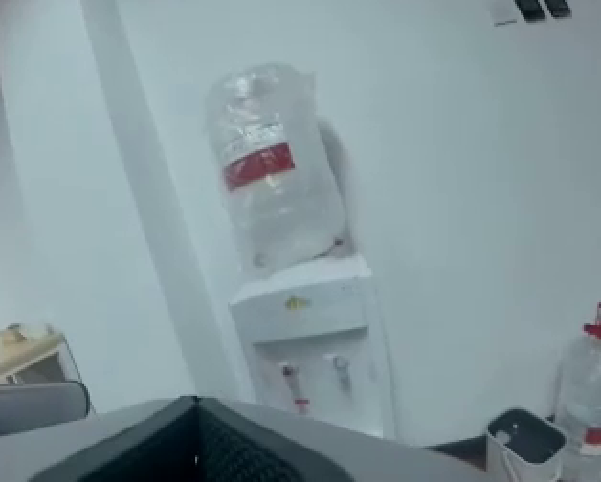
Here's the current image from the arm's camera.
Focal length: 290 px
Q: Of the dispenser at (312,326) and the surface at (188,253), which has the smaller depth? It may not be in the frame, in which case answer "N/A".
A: Closer: the dispenser at (312,326)
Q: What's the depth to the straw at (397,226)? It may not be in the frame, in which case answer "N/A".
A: N/A
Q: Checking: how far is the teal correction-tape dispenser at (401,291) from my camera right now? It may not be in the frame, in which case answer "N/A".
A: N/A
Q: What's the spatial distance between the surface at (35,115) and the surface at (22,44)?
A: roughly 366 millimetres
